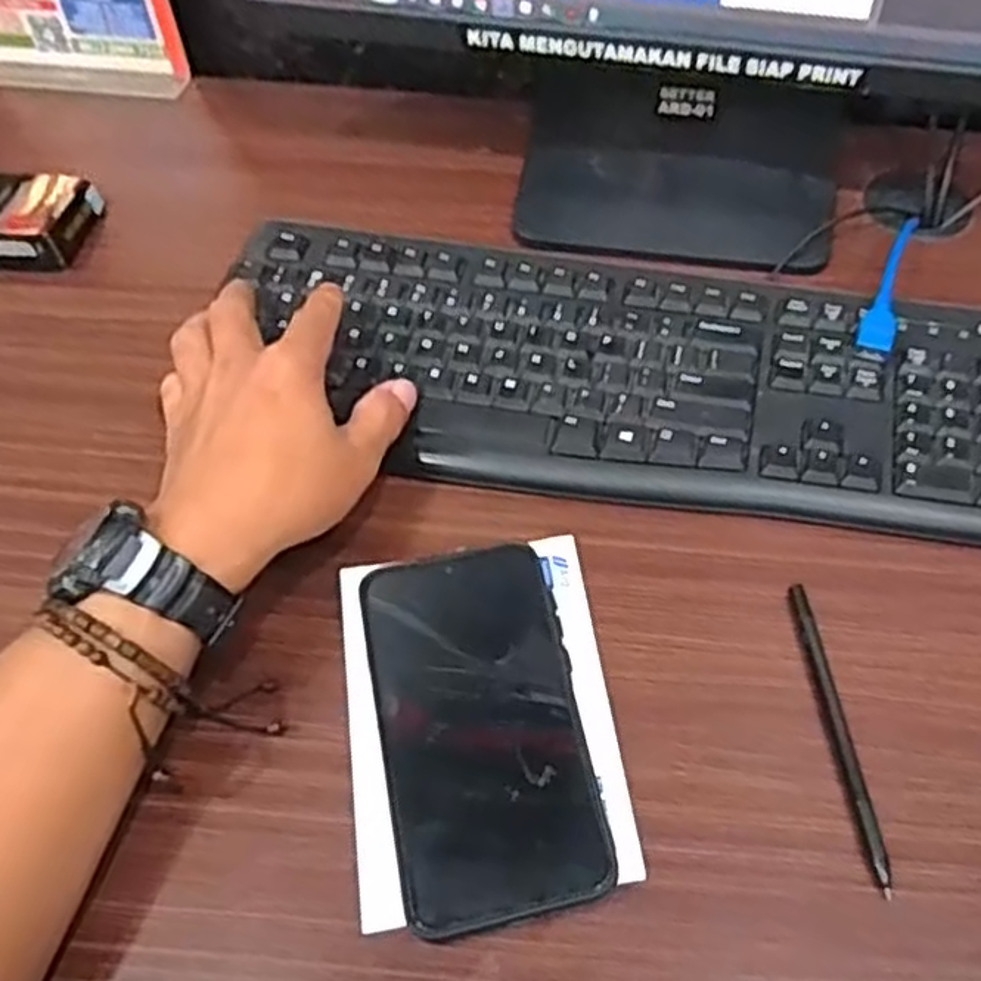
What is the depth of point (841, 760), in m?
0.38
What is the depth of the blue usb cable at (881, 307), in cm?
48.6
